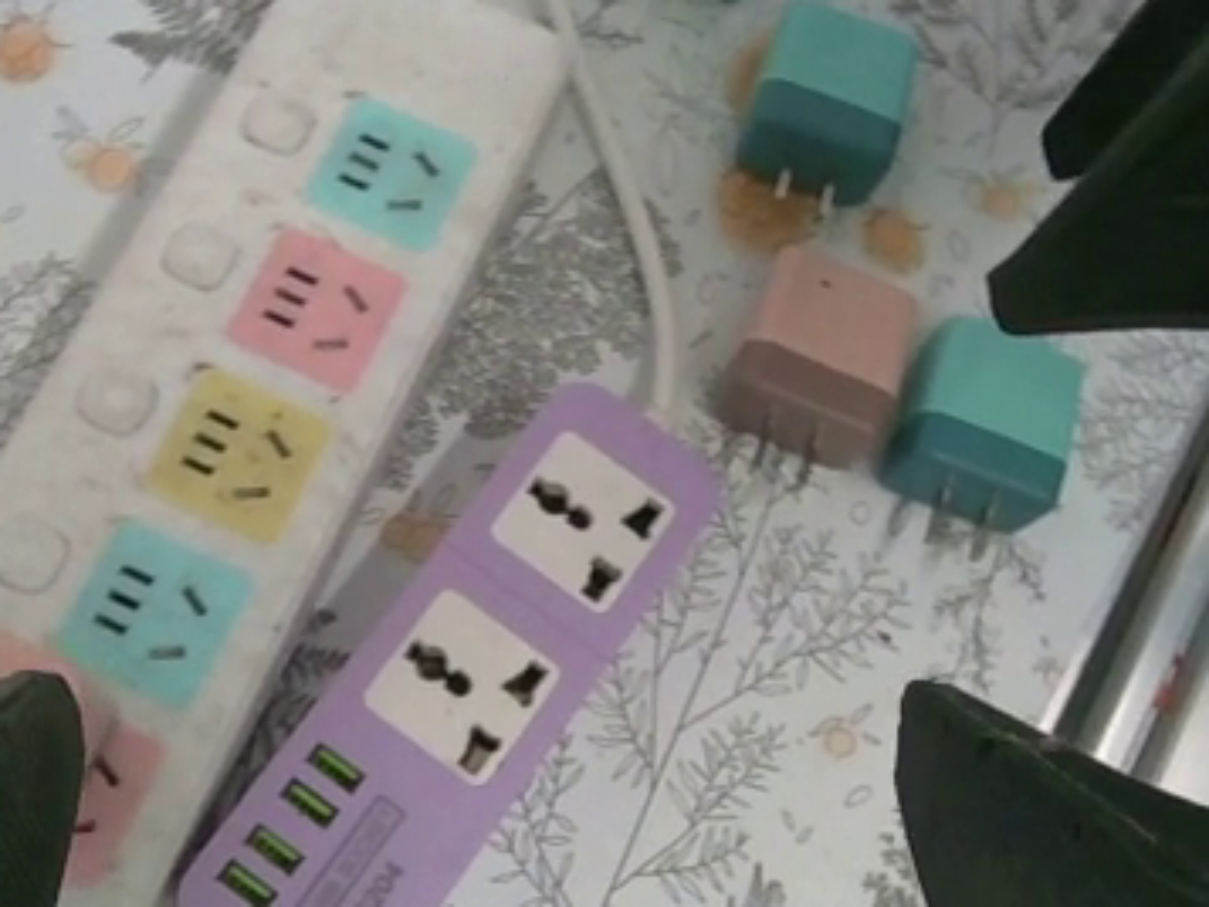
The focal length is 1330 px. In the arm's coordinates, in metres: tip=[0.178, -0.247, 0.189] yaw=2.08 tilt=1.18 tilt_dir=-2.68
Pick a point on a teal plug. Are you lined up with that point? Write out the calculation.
Teal plug: pixel (977, 451)
Where the gripper would land if lowered straight down: (407, 826)
Gap right in the picture: about 0.144 m
Gap up in the picture: about 0.096 m
Picture right, in the arm's axes = (cos(yaw), sin(yaw)) = (cos(2.08), sin(2.08)) = (-0.487, 0.873)
Picture up, in the arm's axes = (-sin(yaw), cos(yaw)) = (-0.873, -0.487)
Move = gap right * picture right + gap up * picture up = 0.144 * (-0.487, 0.873) + 0.096 * (-0.873, -0.487) = (-0.154, 0.079) m
Target = tip + move = (0.178, -0.247) + (-0.154, 0.079) = (0.024, -0.168) m
Length of the move = sqrt((-0.154)^2 + 0.079^2) = 0.173 m
Lined up (within 0.02 m)? 0.173 >= 0.02, so no
